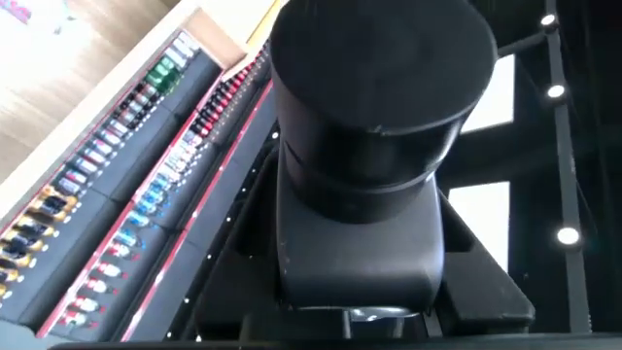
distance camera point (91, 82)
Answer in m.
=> Roughly 0.603 metres.
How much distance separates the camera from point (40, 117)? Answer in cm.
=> Roughly 54.3 centimetres.
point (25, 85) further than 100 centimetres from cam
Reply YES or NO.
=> NO.
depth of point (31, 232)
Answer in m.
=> Roughly 1.657 metres.
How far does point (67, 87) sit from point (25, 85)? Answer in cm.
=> Roughly 5.7 centimetres.
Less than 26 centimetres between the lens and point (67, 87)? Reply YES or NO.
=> NO.
